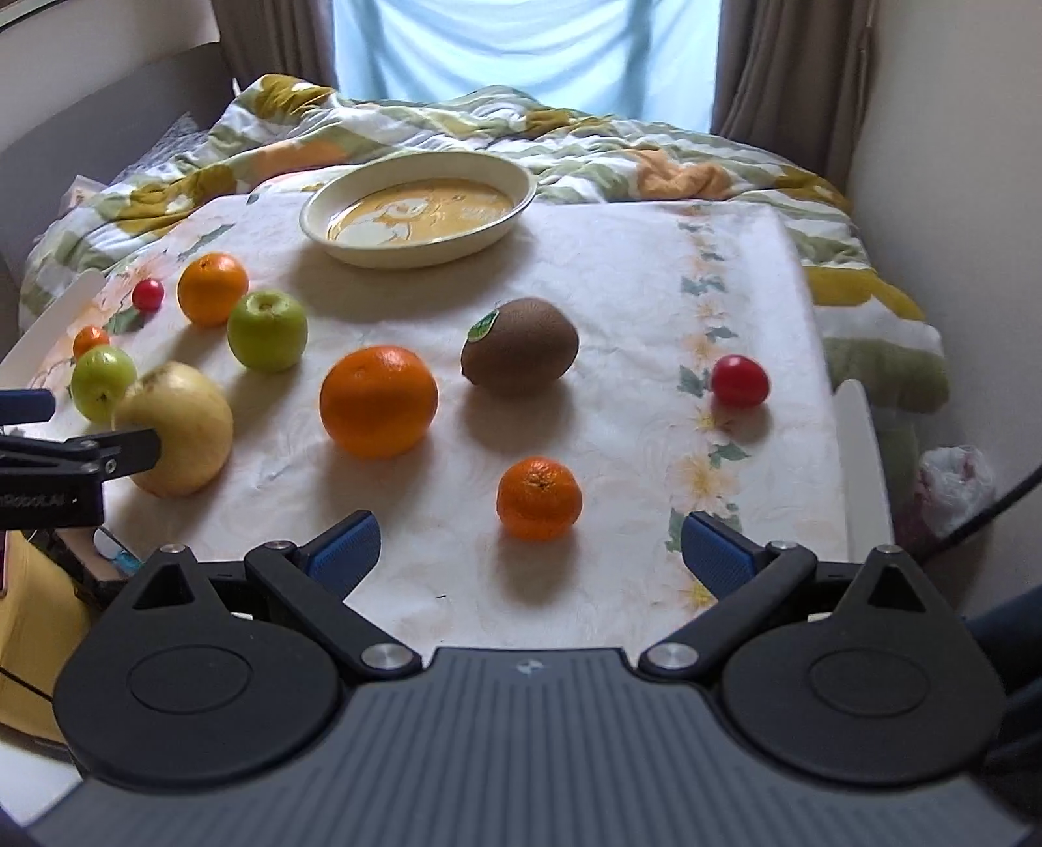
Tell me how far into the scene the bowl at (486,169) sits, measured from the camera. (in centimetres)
40.5 cm
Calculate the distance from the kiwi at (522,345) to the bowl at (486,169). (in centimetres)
25.8 cm
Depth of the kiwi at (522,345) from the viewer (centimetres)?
22.9 cm
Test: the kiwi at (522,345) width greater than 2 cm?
yes
